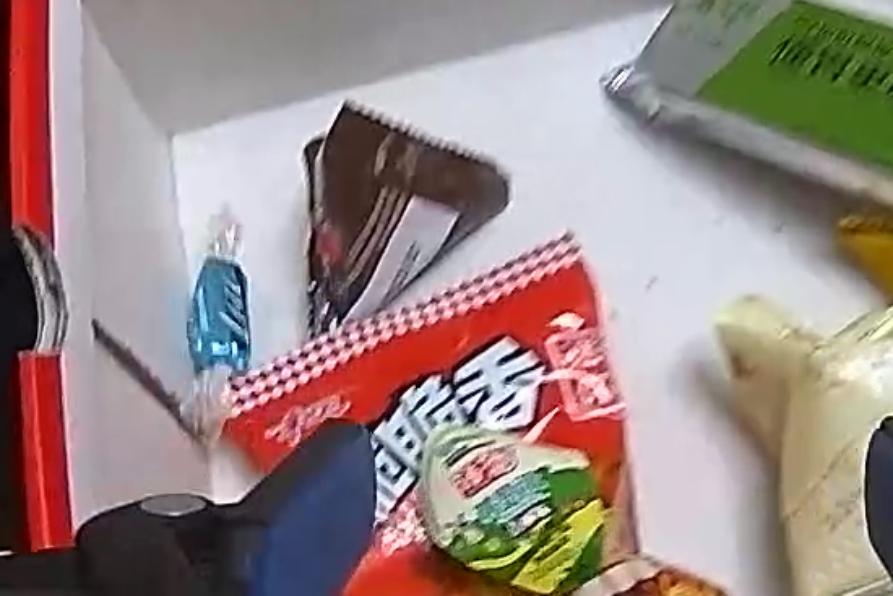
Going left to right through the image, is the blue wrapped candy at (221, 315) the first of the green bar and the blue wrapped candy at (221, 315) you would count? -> yes
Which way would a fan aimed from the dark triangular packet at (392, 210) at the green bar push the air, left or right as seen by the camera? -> right
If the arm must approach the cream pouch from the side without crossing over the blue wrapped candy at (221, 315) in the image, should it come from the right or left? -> right
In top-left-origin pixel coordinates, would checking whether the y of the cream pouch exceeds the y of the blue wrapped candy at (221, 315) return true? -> yes
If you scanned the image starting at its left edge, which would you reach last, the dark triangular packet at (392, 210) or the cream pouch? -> the cream pouch
